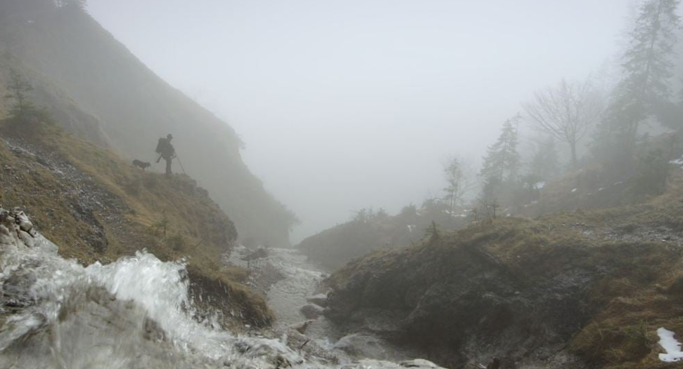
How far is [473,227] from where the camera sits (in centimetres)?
1637

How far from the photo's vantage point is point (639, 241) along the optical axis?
1250cm

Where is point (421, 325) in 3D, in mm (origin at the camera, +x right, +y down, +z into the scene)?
(2883, 5194, 13740)

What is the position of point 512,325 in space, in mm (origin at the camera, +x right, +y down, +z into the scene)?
(5325, 4446, 12009)

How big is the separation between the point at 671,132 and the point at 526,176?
12678 millimetres

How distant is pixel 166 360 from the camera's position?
16.8ft

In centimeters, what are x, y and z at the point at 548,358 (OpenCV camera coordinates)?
(556, 475, 1046)

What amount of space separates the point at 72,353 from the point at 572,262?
45.0ft

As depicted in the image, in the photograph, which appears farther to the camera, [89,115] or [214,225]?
[89,115]

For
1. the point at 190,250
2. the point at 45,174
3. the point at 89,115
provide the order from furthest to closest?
the point at 89,115
the point at 190,250
the point at 45,174

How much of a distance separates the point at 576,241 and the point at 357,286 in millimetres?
8749

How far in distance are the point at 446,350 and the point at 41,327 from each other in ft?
38.5

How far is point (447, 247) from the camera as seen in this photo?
15.5 meters

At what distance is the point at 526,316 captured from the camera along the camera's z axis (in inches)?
468

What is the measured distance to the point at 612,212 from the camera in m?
16.7

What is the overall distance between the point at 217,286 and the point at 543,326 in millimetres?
9942

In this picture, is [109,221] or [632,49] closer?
[109,221]

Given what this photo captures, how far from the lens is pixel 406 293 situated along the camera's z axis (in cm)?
1554

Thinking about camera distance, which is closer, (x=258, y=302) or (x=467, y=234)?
(x=258, y=302)

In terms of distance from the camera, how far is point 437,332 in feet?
43.9

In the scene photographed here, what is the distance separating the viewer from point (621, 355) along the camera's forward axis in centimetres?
892

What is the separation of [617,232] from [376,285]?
9.19 meters

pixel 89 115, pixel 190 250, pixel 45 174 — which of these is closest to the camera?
pixel 45 174
